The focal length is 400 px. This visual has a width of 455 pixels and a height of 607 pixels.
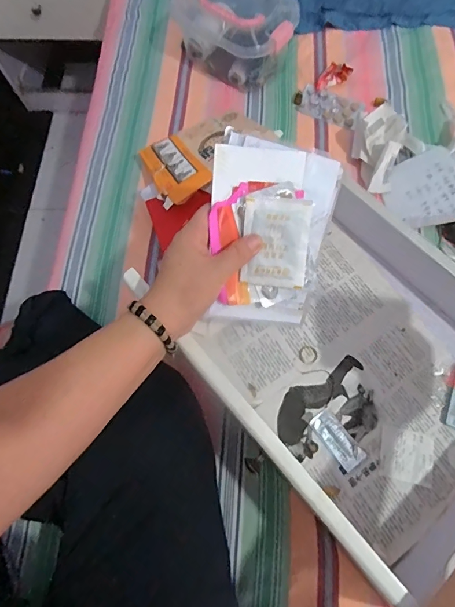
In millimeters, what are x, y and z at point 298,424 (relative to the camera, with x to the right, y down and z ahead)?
(86, 144, 490)

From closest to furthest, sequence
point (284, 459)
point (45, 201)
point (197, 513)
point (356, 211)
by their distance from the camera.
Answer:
point (284, 459) < point (197, 513) < point (356, 211) < point (45, 201)

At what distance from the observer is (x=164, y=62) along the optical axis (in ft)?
2.30

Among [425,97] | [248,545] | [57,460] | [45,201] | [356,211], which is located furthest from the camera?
[45,201]

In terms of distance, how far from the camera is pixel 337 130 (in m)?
0.64

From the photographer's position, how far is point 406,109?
0.65m

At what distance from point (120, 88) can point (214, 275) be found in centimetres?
53.7

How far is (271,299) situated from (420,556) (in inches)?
12.37

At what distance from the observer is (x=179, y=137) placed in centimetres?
62.2

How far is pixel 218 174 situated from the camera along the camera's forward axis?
0.35m

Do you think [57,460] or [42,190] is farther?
[42,190]

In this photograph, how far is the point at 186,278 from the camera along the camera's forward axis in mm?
333

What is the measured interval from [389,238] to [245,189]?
0.28 m

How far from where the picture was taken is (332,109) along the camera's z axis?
25.88 inches

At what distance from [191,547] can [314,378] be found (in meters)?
0.22

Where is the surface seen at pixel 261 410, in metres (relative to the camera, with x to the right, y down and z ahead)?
(0.042, 0.128, 0.494)

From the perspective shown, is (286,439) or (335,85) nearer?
(286,439)

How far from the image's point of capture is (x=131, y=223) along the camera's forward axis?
61.8 centimetres

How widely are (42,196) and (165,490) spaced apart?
103.9 cm

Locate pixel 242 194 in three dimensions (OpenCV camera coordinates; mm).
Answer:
(14, -100, 355)

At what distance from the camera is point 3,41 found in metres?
1.03

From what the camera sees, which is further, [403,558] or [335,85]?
[335,85]

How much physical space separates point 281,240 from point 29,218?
3.364 feet
